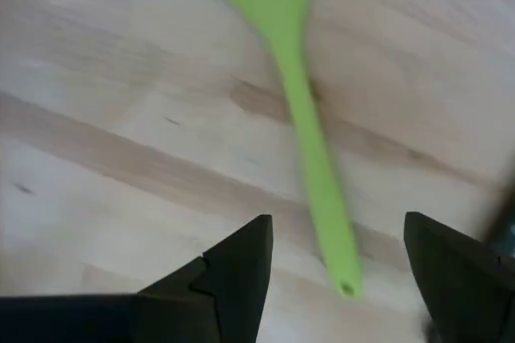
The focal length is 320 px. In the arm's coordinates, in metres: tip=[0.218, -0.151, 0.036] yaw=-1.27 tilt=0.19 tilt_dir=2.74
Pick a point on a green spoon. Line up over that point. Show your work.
Green spoon: pixel (271, 5)
Going straight down, the gripper lands at: (340, 160)
Offset right in the image ≈ -0.030 m
Offset up in the image ≈ 0.066 m
Image right, in the arm's axes = (cos(yaw), sin(yaw)) = (cos(-1.27), sin(-1.27)) = (0.296, -0.955)
Image up, in the arm's axes = (-sin(yaw), cos(yaw)) = (0.955, 0.296)
Move = offset right × image right + offset up × image up = -0.030 × (0.296, -0.955) + 0.066 × (0.955, 0.296) = (0.054, 0.048) m
Goal = tip + move = (0.218, -0.151) + (0.054, 0.048) = (0.272, -0.103) m
Distance to move = √(0.054² + 0.048²) = 0.072 m
Lined up before moving (within 0.02 m)? 0.072 ≥ 0.02, so no
